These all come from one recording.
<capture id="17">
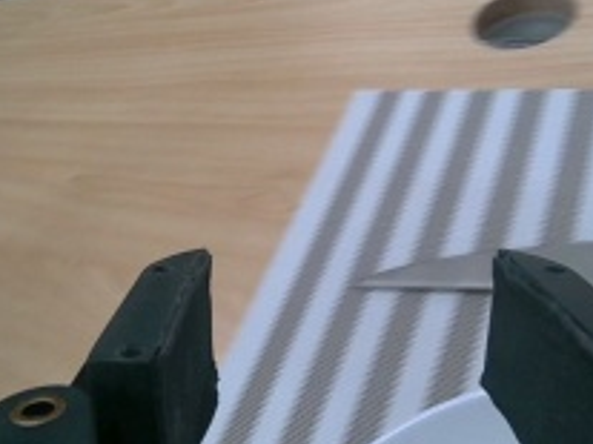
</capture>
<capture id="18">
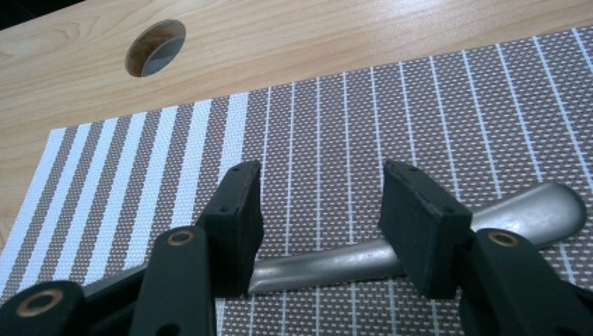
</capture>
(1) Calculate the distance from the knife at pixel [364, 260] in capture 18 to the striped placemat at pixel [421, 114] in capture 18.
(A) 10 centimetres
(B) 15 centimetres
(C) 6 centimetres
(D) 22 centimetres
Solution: (C)
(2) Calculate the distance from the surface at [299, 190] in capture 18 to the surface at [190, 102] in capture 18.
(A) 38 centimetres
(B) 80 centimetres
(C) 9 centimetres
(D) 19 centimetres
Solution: (C)
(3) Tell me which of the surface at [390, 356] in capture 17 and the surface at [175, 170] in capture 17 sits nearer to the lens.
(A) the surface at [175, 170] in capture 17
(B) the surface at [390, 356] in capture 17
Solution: (B)
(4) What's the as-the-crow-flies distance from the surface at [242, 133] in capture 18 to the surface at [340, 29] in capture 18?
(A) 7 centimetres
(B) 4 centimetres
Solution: (A)
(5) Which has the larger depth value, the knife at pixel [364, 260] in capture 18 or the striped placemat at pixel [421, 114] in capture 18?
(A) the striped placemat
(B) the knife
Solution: (A)
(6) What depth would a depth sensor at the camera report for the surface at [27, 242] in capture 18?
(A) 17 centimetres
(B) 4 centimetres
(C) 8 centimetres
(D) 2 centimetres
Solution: (A)
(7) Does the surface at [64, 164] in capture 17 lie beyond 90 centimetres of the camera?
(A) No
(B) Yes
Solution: (A)
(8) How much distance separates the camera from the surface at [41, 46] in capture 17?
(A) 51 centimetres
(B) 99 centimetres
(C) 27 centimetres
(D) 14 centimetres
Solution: (A)
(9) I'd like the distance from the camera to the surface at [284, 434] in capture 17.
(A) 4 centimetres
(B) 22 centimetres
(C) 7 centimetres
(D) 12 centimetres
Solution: (B)
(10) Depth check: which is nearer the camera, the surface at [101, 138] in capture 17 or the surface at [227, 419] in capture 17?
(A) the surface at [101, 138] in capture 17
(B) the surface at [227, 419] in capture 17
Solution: (B)
